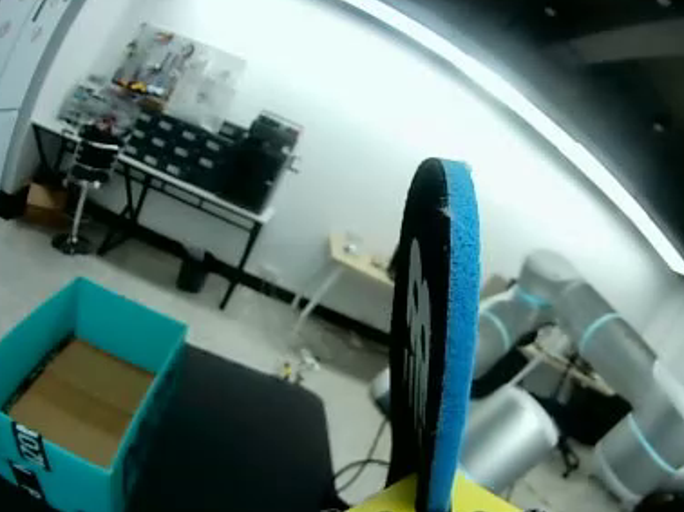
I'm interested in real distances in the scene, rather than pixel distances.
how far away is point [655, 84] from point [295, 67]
Approximately 2.89m

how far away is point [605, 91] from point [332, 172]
Approximately 2.51m

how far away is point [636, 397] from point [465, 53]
Approximately 2.69m

